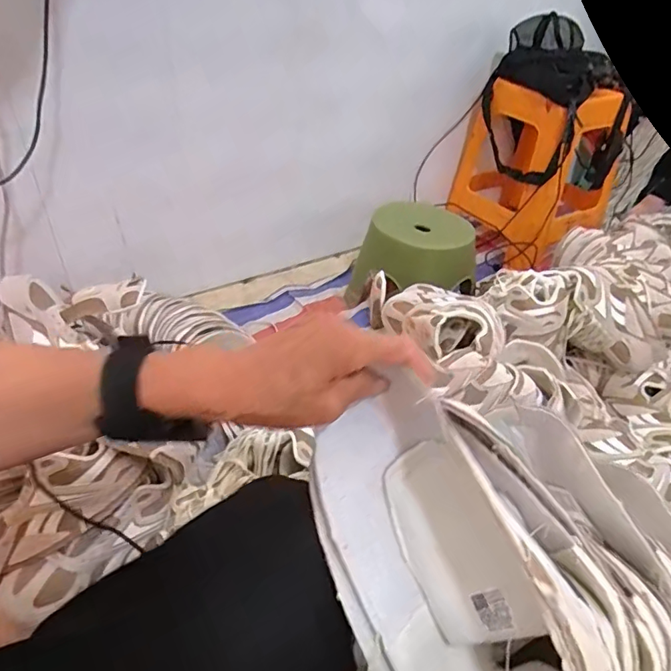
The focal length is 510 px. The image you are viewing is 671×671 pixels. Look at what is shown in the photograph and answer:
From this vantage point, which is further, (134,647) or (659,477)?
(659,477)

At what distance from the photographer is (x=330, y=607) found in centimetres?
39.4

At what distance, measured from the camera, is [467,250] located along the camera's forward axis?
4.120 feet

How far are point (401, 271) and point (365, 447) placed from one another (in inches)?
40.56

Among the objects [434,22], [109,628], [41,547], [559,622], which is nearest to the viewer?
[559,622]

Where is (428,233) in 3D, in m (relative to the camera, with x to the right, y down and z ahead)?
(0.237, -0.259, 1.308)

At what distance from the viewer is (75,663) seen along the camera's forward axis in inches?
13.23

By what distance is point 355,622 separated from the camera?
0.334m

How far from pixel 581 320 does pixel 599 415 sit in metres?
0.180

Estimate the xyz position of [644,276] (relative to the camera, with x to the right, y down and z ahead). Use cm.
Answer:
(62.3, -11.9, 103.7)

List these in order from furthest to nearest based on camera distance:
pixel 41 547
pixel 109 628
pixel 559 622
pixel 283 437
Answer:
pixel 283 437 → pixel 41 547 → pixel 109 628 → pixel 559 622

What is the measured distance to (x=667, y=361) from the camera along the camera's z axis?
1.088 metres

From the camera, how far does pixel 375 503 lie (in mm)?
351

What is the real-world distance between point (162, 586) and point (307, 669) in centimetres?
12.7

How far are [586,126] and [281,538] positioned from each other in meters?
1.378

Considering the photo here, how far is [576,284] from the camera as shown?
967 millimetres

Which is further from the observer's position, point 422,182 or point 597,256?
point 422,182

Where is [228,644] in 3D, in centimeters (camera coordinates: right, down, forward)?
(-7.8, 22.3, 37.2)

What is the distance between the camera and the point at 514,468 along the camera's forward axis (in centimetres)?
32.6

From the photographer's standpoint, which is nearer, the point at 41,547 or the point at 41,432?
the point at 41,432

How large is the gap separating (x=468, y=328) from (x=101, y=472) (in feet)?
1.930

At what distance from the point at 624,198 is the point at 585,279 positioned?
40.09 inches

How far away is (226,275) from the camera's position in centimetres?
208.0
